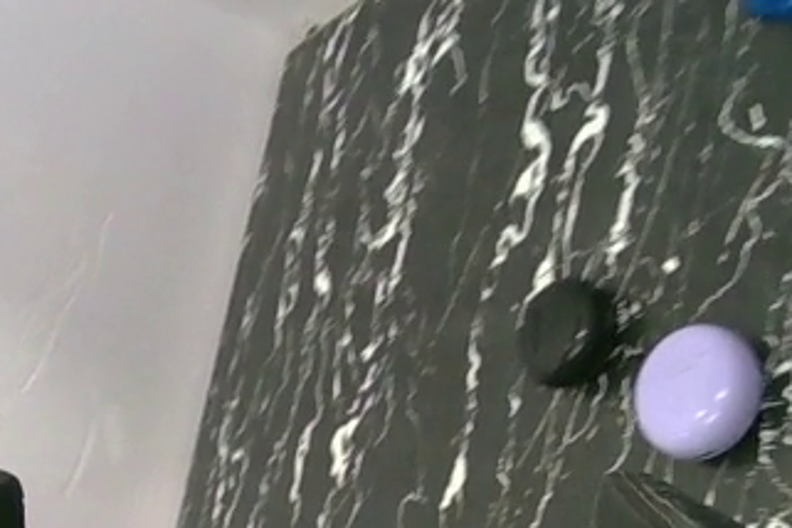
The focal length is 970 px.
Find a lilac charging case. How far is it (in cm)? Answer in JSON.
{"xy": [699, 381], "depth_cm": 34.1}
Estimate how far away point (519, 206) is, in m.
0.50
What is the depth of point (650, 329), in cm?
39.7
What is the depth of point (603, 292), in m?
0.42
